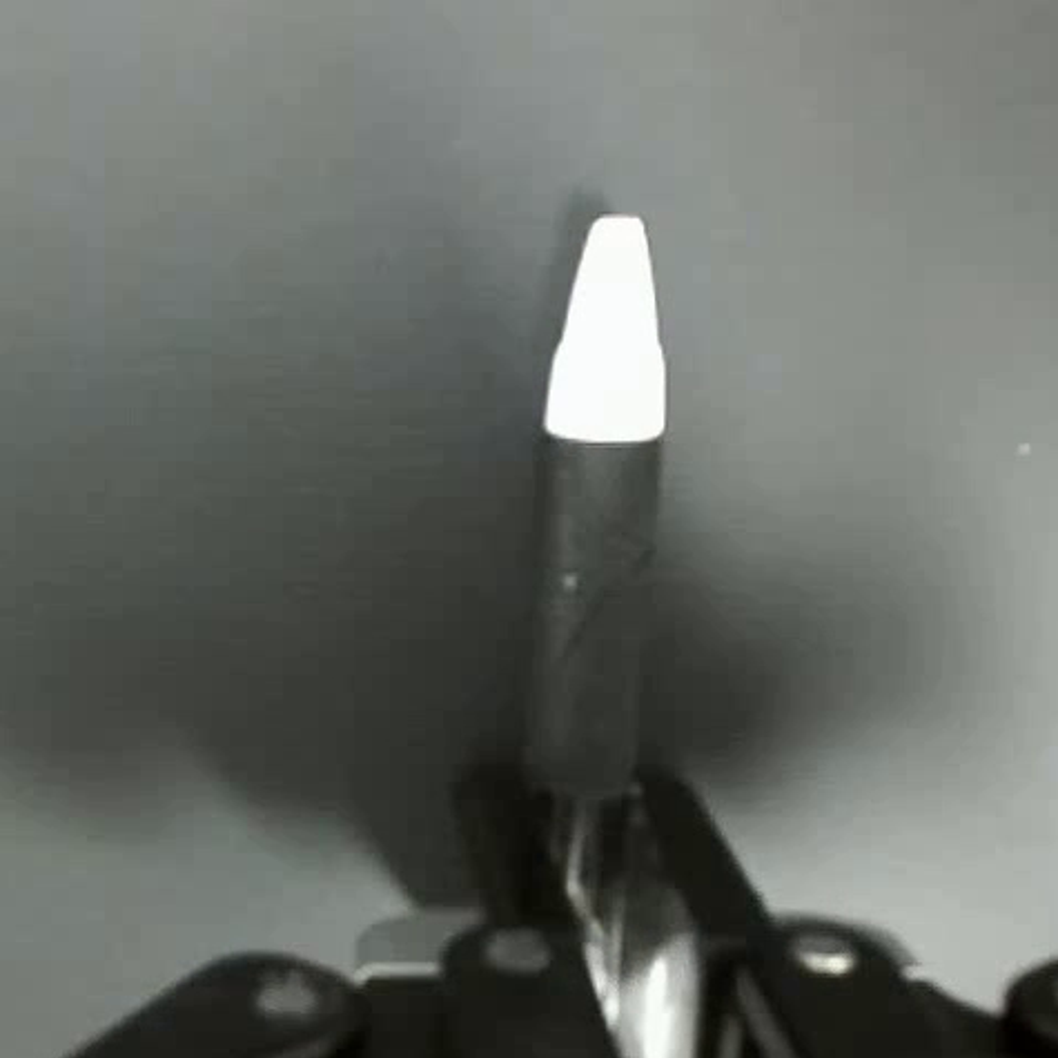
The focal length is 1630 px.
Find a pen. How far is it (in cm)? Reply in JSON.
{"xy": [598, 604], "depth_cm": 16.1}
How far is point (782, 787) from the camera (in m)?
0.171
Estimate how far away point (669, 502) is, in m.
0.161
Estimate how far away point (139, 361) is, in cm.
15.7
